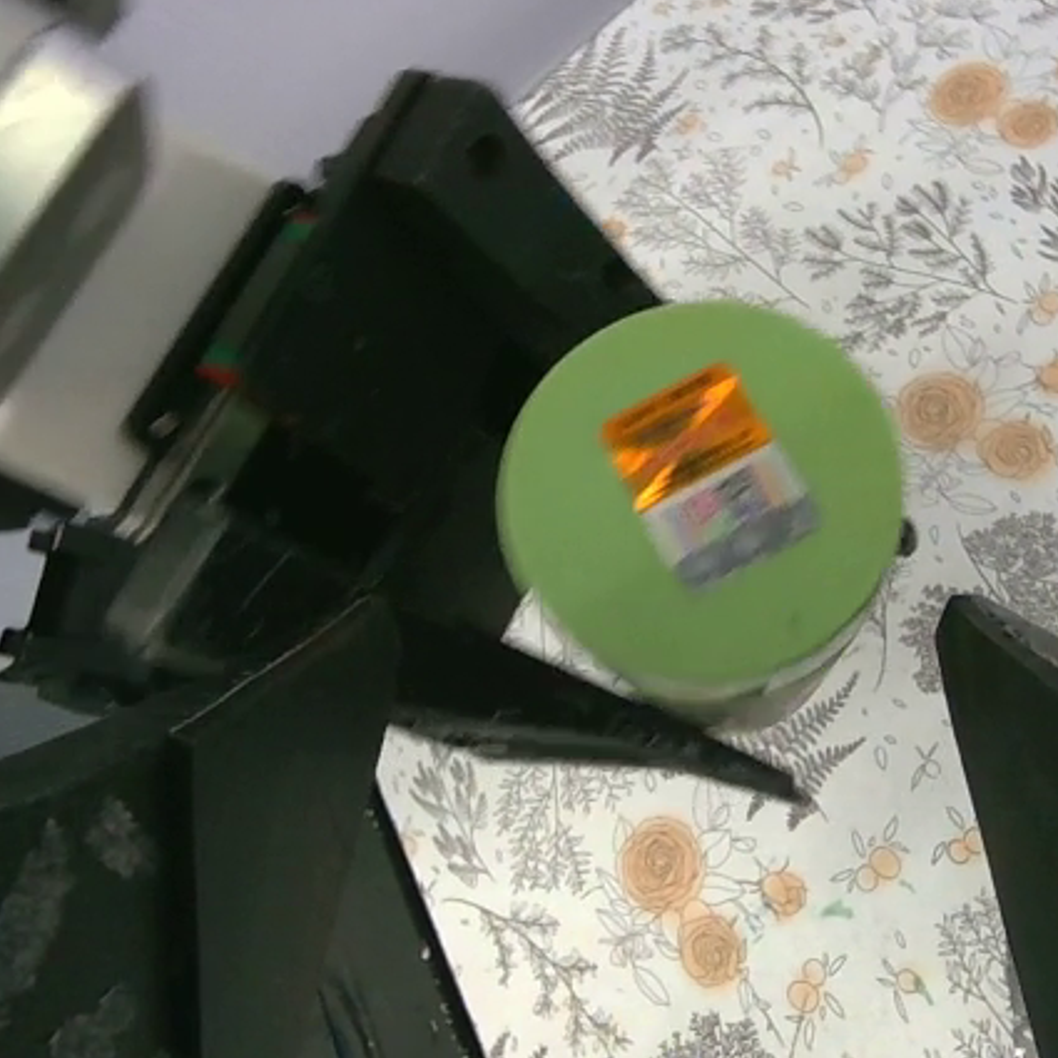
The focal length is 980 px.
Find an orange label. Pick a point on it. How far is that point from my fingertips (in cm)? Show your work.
Where the fingertips would meet: at (660, 625), depth ≈ 14.9 cm
Orange label: at (688, 431), depth ≈ 12.1 cm
Ahead = object depth - fingertip depth = 12.1 - 14.9 = -2.8 cm
Right of the fingertips ≈ 0.4 cm
Down from the fingertips ≈ -2.8 cm
Straight-line distance = √(ahead² + right² + down²) = √((-2.8)² + 0.4² + (-2.8)²) = 4.0 cm
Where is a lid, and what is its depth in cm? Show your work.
Position in the image: (698, 489)
Opposite edges: (565, 632), (843, 354)
Apparent span = √((843 - 565)² + (632 - 354)²) = 393 px
Real span ≈ 4.8 cm
Depth = focal length · real span / apparent span = 980 · 4.8 / 393 = 12.0 cm
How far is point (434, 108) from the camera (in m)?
0.153
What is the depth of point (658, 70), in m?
0.610
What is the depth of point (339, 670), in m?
0.127
